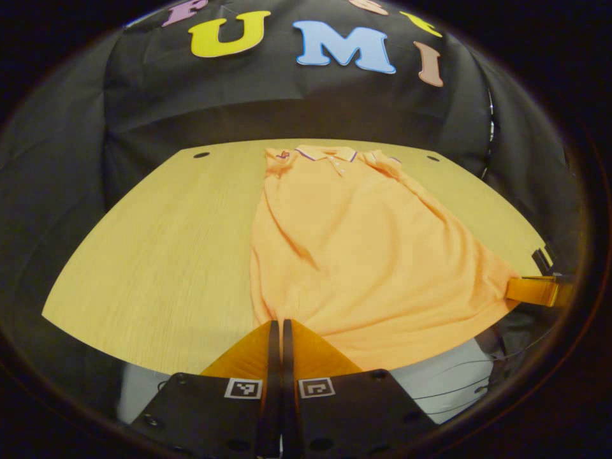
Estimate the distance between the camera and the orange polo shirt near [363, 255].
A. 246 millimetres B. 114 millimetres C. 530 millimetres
A.
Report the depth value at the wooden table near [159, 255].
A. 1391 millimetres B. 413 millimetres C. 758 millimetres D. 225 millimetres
D.
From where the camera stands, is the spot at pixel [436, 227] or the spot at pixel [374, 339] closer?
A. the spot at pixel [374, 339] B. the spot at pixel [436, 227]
A.
